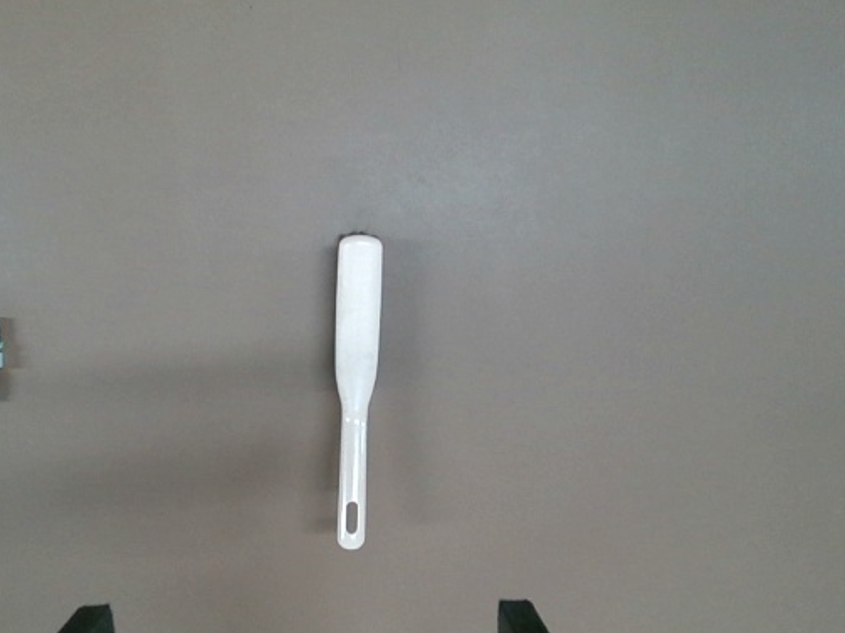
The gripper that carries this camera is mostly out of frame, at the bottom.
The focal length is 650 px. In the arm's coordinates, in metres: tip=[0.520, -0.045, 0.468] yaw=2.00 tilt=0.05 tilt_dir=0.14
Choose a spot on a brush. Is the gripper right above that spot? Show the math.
Brush: pixel (356, 366)
Where the gripper would land: (340, 365)
Offset right in the image ~ 0.015 m
Offset up in the image ~ -0.001 m
Image right, in the arm's axes = (cos(yaw), sin(yaw)) = (cos(2.00), sin(2.00)) = (-0.416, 0.909)
Image up, in the arm's axes = (-sin(yaw), cos(yaw)) = (-0.909, -0.416)
Move = offset right * image right + offset up * image up = 0.015 * (-0.416, 0.909) + (-0.001) * (-0.909, -0.416) = (-0.005, 0.014) m
New position = tip + move = (0.520, -0.045) + (-0.005, 0.014) = (0.515, -0.031) m
Distance to move = sqrt((-0.005)**2 + 0.014**2) = 0.015 m
Lined up (within 0.02 m)? 0.015 < 0.02, so yes
